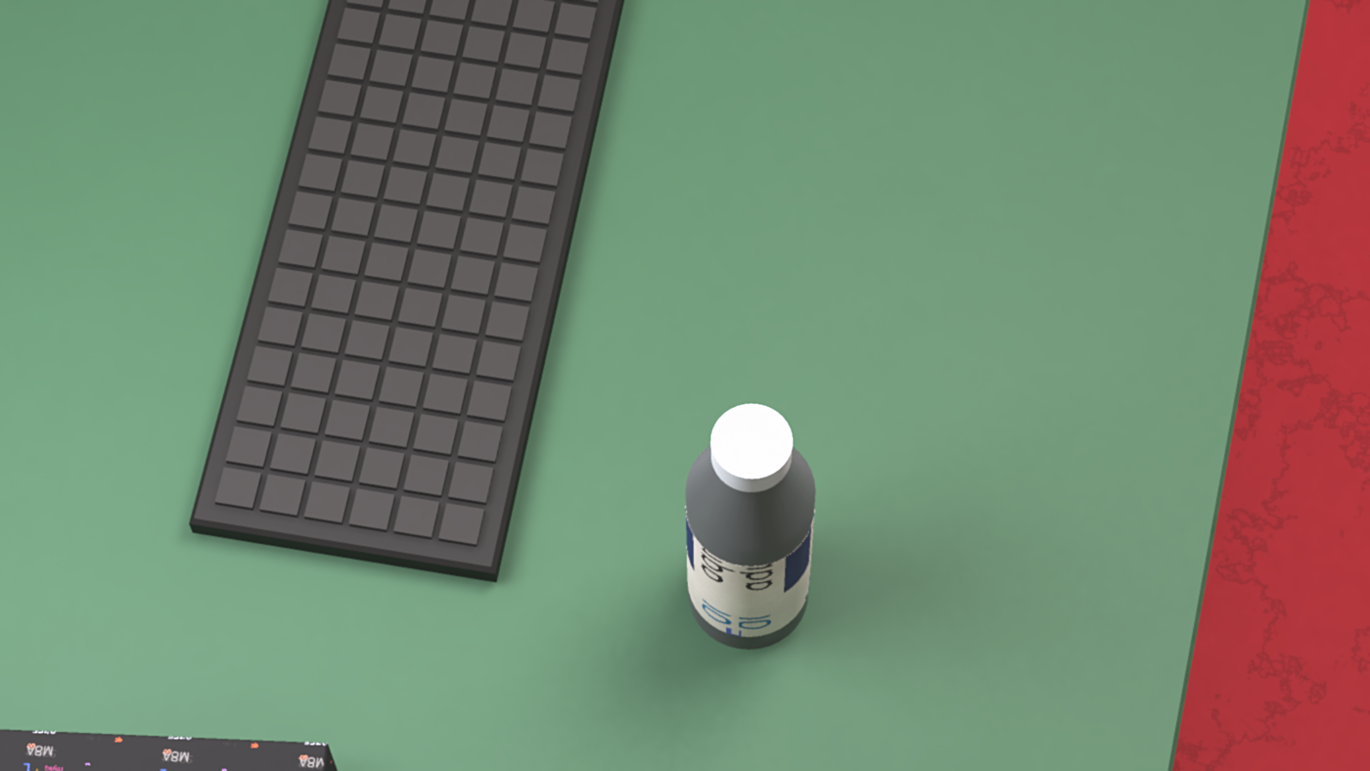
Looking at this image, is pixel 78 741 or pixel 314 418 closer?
pixel 78 741

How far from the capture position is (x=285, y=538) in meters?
1.281

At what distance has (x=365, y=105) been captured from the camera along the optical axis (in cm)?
136.3

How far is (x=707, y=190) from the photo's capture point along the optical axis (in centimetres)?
136.2

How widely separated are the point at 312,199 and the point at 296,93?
0.067 metres

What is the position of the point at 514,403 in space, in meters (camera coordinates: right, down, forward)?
(-0.072, 0.008, 1.304)

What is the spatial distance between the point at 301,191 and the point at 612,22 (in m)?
0.159

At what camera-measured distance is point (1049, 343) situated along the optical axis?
4.359 ft

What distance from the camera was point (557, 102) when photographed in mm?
1363

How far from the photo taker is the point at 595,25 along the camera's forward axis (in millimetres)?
1383

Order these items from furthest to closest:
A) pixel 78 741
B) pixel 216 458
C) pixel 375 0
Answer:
pixel 375 0
pixel 216 458
pixel 78 741

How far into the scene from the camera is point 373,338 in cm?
131.4

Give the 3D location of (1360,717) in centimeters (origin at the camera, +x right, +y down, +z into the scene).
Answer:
(48.6, 23.9, 222.5)

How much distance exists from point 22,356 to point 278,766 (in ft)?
0.791

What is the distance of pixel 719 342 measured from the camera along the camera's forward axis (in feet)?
4.365

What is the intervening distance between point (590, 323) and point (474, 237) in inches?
2.46

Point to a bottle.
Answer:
(750, 530)

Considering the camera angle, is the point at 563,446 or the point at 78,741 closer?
the point at 78,741
